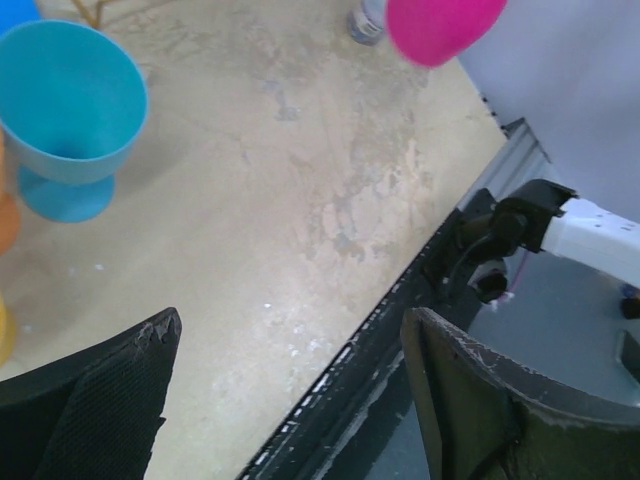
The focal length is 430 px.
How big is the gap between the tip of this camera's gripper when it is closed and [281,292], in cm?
32.1

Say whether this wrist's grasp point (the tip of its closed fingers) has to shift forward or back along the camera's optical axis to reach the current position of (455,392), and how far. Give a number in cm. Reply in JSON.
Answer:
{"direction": "back", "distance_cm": 4.0}

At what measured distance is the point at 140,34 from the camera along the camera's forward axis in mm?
442

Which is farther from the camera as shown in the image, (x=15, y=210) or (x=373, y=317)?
(x=373, y=317)

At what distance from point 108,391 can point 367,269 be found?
44.5 cm

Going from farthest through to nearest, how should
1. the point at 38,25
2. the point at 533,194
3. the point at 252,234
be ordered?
the point at 533,194
the point at 252,234
the point at 38,25

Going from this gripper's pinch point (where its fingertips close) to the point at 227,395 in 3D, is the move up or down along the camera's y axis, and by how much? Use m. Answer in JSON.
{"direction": "down", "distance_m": 0.124}

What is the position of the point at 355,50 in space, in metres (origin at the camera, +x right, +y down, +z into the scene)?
(0.049, -0.262, 0.595)

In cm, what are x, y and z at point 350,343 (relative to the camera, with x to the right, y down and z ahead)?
(3.5, 11.9, 49.5)

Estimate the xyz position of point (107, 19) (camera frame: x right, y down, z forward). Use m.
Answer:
(-0.212, -0.219, 0.427)

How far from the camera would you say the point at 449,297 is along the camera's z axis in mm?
573

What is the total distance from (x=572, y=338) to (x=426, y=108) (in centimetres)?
44.9

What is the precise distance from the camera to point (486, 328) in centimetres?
60.7

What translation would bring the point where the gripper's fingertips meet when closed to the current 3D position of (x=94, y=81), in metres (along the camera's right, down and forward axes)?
(-0.144, -0.132, 0.139)

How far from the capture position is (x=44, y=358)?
1.137ft

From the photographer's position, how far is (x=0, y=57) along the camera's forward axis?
0.760 ft

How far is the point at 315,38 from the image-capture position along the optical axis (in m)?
0.562

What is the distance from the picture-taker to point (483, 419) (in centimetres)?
9.0

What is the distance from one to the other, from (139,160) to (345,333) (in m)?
0.287

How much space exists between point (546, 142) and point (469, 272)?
1.100 ft

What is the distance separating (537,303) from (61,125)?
672mm

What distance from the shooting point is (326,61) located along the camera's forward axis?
56.3cm

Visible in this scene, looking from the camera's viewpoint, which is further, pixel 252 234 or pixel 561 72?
pixel 561 72

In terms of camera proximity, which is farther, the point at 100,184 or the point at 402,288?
the point at 402,288

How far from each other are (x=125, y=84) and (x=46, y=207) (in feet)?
0.520

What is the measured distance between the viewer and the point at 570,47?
0.642 meters

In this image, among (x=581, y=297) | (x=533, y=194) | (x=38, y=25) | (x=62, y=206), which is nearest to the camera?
(x=38, y=25)
